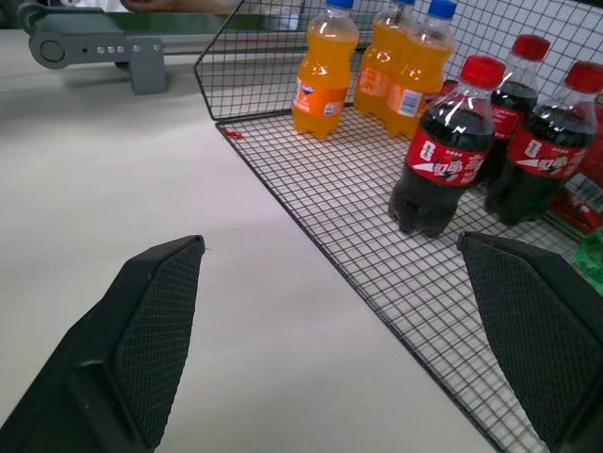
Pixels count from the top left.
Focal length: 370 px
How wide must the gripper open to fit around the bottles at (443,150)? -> It measures about 0.061 meters.
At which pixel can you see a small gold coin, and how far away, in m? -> I can't find the small gold coin in this picture.
